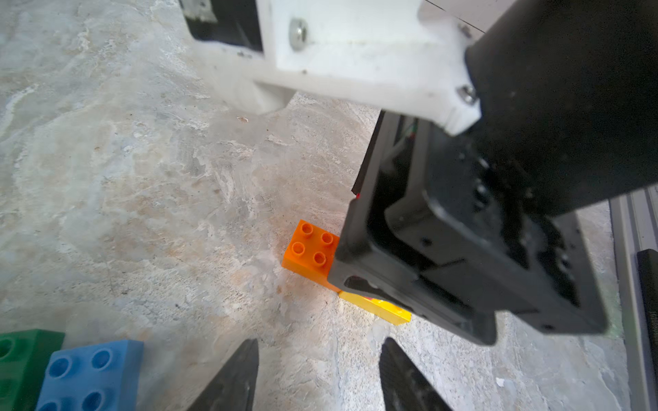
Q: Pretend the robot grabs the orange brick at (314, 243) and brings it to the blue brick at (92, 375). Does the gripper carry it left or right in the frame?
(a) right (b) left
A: b
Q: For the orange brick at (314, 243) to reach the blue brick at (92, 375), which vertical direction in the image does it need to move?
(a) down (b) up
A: a
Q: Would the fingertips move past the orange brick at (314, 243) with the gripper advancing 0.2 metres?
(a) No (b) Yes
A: b
